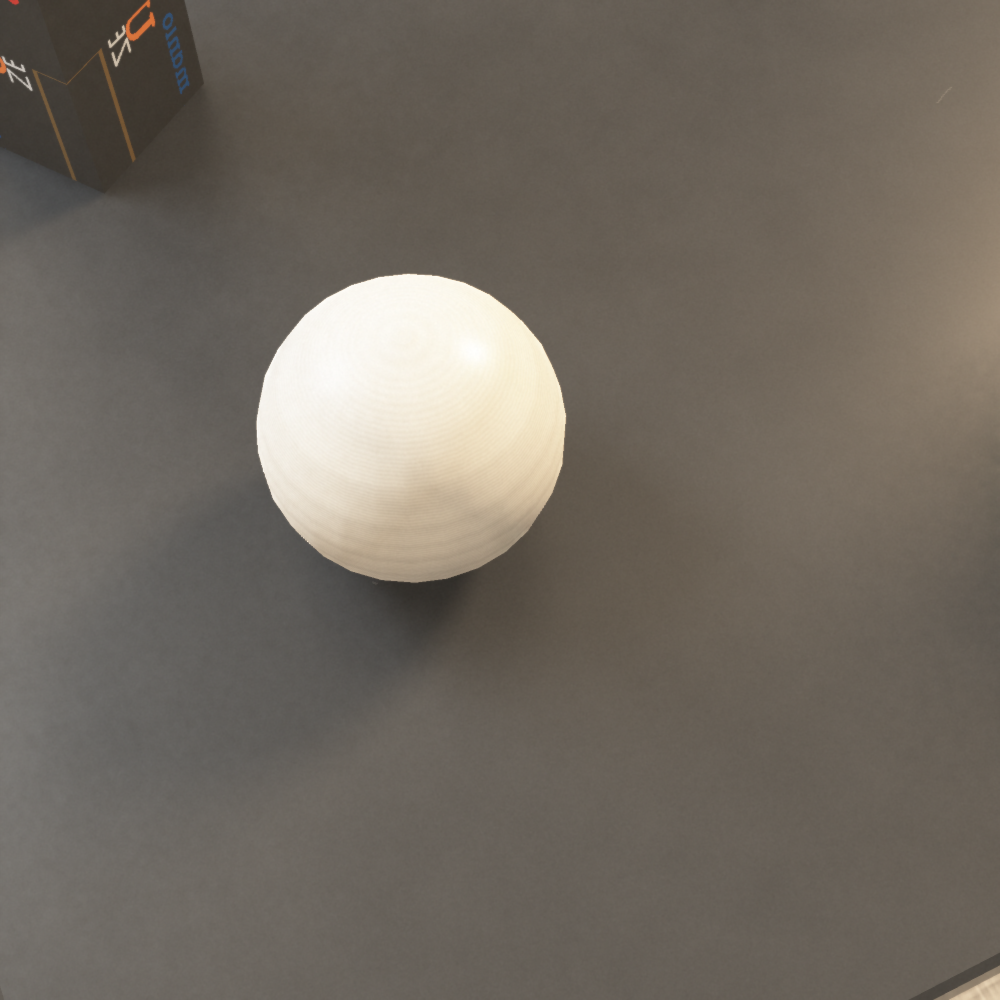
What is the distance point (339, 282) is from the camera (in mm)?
377

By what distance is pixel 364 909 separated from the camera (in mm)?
295

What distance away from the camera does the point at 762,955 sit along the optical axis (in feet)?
0.95

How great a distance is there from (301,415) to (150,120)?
15.0cm

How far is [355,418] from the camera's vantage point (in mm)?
282

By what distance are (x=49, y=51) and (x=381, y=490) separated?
15.1 centimetres

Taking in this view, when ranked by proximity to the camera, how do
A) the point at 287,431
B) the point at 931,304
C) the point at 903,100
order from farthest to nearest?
1. the point at 903,100
2. the point at 931,304
3. the point at 287,431

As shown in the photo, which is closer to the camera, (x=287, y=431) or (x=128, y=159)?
(x=287, y=431)

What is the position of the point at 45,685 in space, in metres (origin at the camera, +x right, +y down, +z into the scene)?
(-0.101, 0.041, 0.320)

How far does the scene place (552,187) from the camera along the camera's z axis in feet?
1.29

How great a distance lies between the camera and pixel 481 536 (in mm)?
295

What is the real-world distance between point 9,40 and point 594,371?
0.542 feet

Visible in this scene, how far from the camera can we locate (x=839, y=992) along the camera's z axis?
0.29 meters

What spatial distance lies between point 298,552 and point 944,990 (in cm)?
16.8

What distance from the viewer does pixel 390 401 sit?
0.28 meters

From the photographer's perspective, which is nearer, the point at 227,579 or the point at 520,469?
the point at 520,469

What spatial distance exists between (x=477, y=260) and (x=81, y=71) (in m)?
0.11

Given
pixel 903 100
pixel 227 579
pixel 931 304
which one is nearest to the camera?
pixel 227 579

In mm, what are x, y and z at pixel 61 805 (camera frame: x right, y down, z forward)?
(-93, 65, 306)

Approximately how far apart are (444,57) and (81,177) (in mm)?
109

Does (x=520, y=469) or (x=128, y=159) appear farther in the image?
(x=128, y=159)

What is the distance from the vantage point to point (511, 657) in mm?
323

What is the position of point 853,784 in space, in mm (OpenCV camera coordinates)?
(76, 61, 308)
